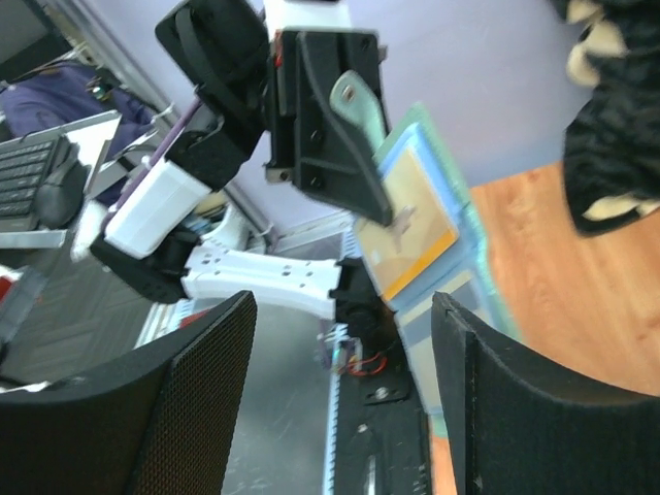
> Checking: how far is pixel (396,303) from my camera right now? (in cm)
25.9 cm
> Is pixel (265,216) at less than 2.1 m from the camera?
yes
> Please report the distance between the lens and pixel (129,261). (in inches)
20.9 in
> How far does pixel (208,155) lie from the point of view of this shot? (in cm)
38.9 cm
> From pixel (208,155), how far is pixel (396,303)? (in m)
0.223 m
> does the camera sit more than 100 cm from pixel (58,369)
yes
